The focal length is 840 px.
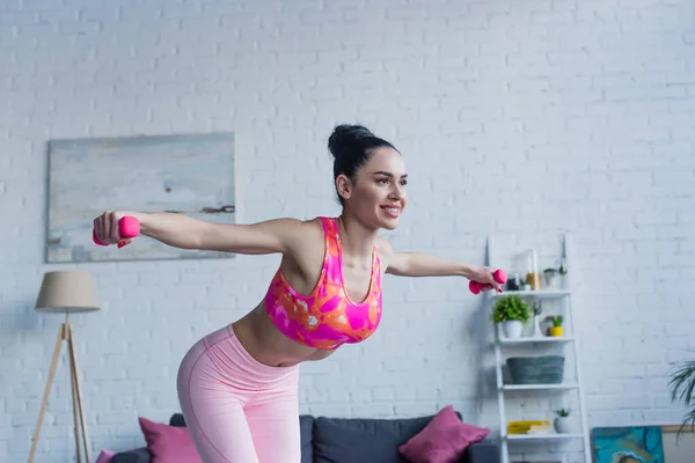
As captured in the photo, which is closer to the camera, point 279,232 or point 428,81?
point 279,232

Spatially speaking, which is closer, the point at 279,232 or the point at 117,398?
the point at 279,232

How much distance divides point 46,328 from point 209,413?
3.30 metres

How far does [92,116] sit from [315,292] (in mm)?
3607

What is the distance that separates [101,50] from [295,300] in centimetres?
377

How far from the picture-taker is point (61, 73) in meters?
5.31

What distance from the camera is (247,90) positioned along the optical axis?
5195 mm

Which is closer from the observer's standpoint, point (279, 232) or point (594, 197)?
point (279, 232)

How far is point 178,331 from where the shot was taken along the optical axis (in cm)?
499

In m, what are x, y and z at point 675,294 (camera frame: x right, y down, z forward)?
(1.90, 0.37, 4.83)

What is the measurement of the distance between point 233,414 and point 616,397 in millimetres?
3276

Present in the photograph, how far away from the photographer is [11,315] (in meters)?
5.07

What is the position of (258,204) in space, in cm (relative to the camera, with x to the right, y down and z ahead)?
(-54, -16, 506)

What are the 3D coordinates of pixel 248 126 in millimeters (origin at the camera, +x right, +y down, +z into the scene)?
(-612, -647, 5156)

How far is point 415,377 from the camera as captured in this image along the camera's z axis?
191 inches

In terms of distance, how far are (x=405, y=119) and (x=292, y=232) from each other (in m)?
3.11

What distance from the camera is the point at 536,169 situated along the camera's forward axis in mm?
5008

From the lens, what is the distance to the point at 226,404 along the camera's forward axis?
83.1 inches

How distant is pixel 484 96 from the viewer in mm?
5086

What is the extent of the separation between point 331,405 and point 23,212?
225cm

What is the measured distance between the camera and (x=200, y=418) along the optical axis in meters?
2.11
